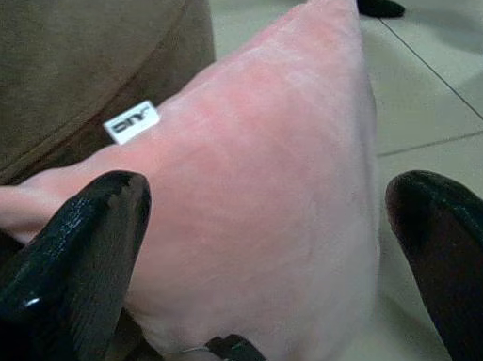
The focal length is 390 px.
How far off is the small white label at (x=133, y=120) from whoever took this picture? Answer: 22.9 centimeters
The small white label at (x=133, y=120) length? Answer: 3.2 centimeters
